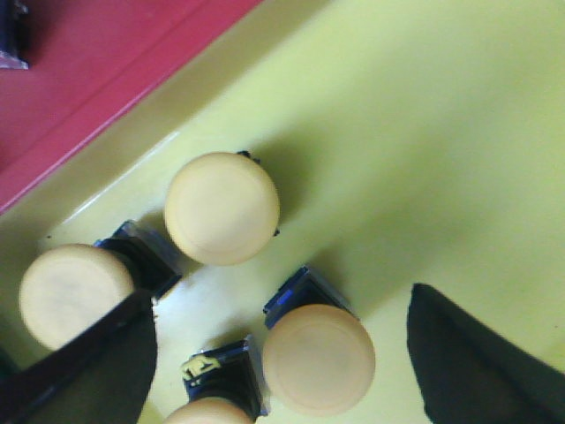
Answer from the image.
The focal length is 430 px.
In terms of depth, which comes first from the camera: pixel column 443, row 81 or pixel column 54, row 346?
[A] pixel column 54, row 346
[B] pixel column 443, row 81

[A]

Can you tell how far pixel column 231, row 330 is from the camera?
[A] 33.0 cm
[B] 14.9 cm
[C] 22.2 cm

[C]

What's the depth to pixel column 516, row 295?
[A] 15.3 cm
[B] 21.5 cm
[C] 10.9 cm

[B]

